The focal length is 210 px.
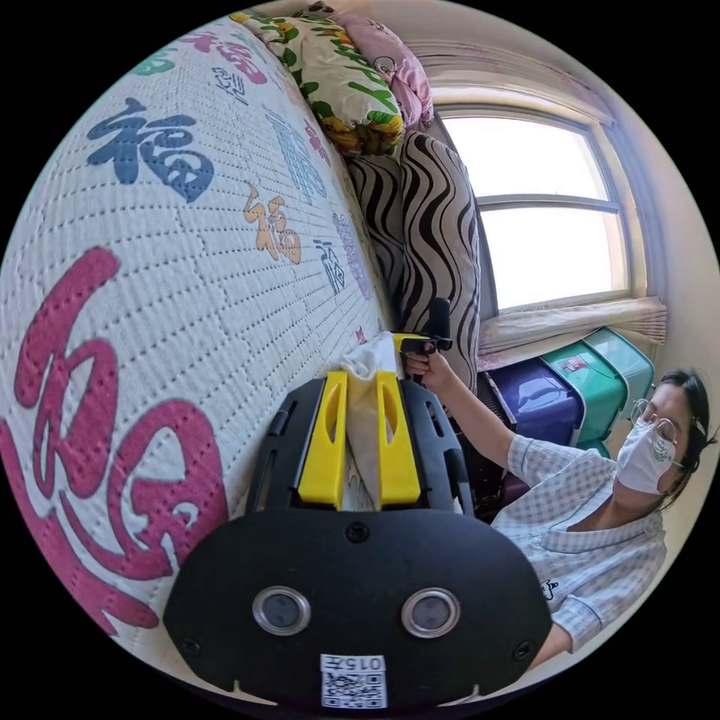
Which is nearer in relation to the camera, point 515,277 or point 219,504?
point 219,504

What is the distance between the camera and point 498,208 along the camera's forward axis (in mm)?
1065

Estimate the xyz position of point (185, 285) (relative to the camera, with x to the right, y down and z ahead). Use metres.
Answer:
(-0.086, -0.039, 0.075)

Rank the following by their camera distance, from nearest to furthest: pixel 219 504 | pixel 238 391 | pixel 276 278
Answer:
1. pixel 219 504
2. pixel 238 391
3. pixel 276 278

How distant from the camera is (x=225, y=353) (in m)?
0.096

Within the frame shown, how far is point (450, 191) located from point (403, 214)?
0.659ft

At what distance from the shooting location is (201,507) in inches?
2.45

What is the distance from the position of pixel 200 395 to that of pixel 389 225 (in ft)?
3.096

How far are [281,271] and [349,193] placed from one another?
65.0 centimetres

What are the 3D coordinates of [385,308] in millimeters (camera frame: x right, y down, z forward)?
(69, -195, 682)

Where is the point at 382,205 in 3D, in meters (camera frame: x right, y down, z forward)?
(0.078, -0.681, 0.732)

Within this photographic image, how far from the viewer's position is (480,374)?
1130mm

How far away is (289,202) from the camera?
18.1 centimetres

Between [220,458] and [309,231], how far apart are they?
0.812 ft

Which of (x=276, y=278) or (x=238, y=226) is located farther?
(x=276, y=278)

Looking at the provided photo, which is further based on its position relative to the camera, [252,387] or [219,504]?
[252,387]

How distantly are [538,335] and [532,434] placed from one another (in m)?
0.654

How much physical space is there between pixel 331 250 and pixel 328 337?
146 millimetres

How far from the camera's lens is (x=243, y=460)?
9.3 centimetres

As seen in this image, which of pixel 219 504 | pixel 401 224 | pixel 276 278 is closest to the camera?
pixel 219 504

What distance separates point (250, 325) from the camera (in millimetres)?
116

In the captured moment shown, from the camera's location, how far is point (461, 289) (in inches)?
26.90

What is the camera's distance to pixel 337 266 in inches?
11.27
